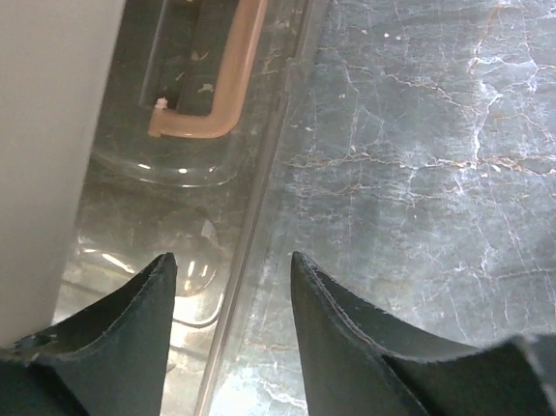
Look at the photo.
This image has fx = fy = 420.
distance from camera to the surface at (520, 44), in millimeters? 251 mm.
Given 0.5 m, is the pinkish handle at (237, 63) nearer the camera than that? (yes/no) Yes.
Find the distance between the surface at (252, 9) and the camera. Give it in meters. 0.276 m.
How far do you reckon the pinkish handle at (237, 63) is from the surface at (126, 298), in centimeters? 21.5 cm.
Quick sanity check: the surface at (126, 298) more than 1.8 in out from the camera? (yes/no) Yes.
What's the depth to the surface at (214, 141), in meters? 0.274 m.
